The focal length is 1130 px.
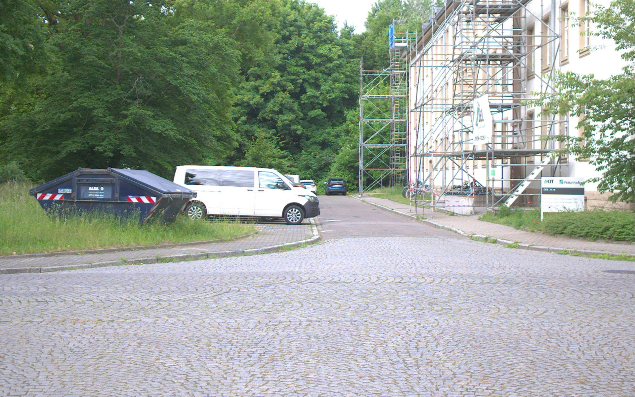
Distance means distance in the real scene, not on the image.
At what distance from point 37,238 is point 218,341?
13480 mm

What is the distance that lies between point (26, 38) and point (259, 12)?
27.7m

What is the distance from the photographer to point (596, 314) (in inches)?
501

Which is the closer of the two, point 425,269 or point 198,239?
point 425,269

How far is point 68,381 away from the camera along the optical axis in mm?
8416

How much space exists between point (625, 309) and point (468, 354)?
14.0 ft

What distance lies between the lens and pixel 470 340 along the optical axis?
408 inches

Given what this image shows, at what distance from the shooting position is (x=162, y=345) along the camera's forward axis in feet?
33.0

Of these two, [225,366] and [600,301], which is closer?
[225,366]

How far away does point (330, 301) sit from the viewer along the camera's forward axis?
1358cm

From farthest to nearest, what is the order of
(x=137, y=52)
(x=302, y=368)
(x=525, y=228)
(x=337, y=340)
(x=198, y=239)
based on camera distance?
(x=137, y=52) > (x=525, y=228) > (x=198, y=239) > (x=337, y=340) > (x=302, y=368)

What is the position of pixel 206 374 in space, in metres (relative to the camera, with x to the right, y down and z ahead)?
(-0.85, 1.39, 8.81)

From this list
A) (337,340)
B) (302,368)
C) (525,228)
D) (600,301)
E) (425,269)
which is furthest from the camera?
(525,228)

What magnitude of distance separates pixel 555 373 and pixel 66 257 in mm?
14583

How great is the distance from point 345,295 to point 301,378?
5.74 meters

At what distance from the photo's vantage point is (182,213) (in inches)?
1050

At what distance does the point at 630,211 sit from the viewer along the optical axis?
92.9 ft

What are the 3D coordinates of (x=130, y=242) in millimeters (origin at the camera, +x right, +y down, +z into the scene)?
(-3886, 1012, 23794)

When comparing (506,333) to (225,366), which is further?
(506,333)

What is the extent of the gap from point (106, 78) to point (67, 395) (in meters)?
48.3

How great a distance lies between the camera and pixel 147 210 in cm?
2550

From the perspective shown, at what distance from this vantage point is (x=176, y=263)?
793 inches

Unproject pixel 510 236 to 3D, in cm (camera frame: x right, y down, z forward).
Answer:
(506, 107, 2941)
